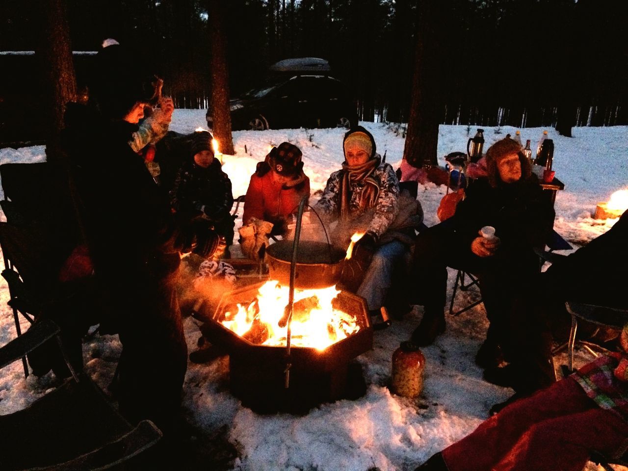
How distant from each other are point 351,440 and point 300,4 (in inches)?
1136

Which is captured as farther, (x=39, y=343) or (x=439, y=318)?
(x=439, y=318)

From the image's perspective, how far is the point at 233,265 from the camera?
431 centimetres

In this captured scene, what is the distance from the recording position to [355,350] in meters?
2.79

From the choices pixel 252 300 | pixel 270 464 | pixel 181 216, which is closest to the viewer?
pixel 270 464

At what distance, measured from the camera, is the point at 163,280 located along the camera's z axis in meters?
2.23

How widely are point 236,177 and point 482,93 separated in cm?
1410

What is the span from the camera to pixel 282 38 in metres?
27.0

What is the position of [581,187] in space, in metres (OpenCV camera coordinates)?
(5.52, -0.99, 9.00)

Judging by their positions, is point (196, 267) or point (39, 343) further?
point (196, 267)

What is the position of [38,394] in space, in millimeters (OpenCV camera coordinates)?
(-1832, 1056, 2895)

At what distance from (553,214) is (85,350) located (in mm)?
3967

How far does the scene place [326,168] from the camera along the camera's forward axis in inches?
354

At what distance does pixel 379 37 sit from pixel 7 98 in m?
18.2

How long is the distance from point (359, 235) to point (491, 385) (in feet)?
4.76

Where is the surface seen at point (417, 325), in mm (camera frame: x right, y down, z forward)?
(959, 828, 4023)

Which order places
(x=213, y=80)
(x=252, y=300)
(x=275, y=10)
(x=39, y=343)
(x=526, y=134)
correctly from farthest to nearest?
1. (x=275, y=10)
2. (x=526, y=134)
3. (x=213, y=80)
4. (x=252, y=300)
5. (x=39, y=343)

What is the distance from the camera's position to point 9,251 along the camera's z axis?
2.95m

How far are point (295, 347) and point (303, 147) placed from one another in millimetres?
8095

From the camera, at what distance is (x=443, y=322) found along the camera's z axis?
379cm

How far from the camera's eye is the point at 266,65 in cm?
2612

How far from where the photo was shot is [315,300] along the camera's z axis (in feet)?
10.5
